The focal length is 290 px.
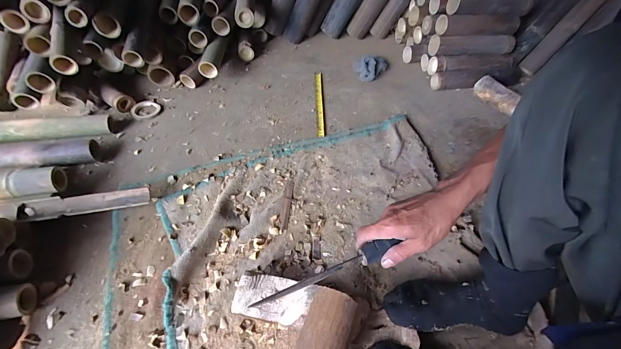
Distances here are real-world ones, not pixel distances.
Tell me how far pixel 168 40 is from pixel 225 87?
204 mm

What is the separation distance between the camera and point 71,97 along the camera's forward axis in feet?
2.43

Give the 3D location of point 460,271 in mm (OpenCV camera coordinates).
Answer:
(291, 189, 569)

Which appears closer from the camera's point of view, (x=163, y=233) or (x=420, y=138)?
(x=163, y=233)

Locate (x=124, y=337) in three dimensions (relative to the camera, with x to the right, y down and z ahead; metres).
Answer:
(-0.311, 0.272, 0.489)

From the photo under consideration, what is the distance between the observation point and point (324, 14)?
1061mm

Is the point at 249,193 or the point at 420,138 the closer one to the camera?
the point at 249,193

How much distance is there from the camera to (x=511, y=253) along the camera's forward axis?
39.4cm

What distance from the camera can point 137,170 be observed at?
0.70 metres

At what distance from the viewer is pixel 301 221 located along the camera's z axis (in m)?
0.63

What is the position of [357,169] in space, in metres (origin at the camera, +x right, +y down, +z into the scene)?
(0.116, -0.012, 0.722)

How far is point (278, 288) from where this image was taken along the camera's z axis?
506 millimetres

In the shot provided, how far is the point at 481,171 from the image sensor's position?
1.335 feet

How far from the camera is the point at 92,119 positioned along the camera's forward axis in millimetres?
738

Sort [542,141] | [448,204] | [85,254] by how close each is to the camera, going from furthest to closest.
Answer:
1. [85,254]
2. [448,204]
3. [542,141]

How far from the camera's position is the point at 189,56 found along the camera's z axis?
914 millimetres

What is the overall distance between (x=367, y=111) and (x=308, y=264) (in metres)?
0.49

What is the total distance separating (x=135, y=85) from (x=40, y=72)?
0.24 meters

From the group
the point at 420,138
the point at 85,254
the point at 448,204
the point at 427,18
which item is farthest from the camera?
the point at 427,18

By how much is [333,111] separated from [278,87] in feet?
0.62

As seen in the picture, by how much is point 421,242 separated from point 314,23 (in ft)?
3.08

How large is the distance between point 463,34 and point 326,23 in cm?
46.2

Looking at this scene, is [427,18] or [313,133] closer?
[313,133]
